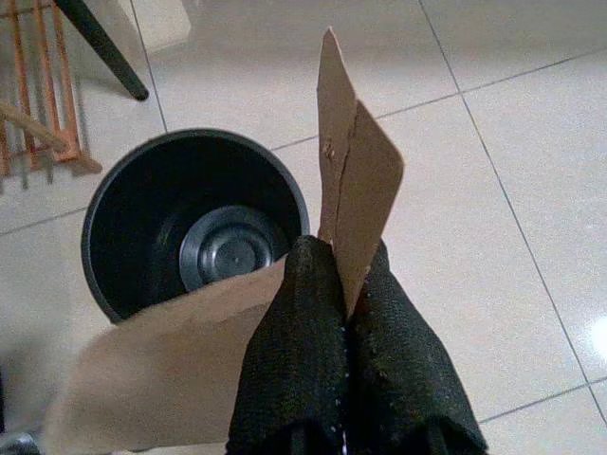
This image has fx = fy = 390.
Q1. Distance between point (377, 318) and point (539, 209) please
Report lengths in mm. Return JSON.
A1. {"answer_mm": 704}

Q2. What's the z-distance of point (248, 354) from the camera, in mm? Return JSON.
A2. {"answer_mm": 63}

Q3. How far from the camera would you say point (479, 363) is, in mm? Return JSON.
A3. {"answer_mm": 608}

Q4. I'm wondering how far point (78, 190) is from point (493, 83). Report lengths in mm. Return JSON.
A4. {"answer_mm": 751}

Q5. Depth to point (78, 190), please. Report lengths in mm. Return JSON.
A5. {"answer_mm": 650}

